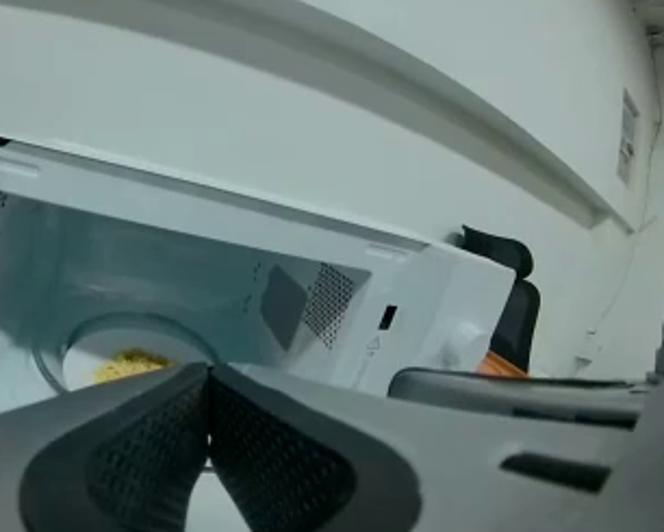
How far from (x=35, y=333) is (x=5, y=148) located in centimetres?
23.2

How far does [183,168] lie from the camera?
0.780 m

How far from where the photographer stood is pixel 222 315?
478 mm

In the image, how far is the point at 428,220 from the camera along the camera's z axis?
128.6 cm

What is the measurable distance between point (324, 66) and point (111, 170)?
932 millimetres

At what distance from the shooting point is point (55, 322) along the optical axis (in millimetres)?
283

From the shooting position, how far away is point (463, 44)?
964 millimetres

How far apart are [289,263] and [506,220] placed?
1455 millimetres

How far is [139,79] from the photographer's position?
645 mm

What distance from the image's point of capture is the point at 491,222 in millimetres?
1493

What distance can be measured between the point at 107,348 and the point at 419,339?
306 millimetres

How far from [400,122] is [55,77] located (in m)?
1.074

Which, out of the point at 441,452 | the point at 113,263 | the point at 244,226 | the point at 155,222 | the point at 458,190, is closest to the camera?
the point at 441,452

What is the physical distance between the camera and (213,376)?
10.0 centimetres

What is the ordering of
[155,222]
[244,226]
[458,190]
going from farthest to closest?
1. [458,190]
2. [244,226]
3. [155,222]

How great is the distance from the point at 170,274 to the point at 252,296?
126 millimetres

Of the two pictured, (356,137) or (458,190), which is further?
(458,190)

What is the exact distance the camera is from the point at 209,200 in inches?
7.30

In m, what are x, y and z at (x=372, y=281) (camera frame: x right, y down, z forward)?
(0.032, 0.012, 0.272)

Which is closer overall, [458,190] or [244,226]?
[244,226]

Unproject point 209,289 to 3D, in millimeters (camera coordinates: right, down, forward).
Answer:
(-181, 40, 474)

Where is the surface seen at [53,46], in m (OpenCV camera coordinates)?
(-0.656, -0.548, 0.494)

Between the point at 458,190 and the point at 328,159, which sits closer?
the point at 328,159
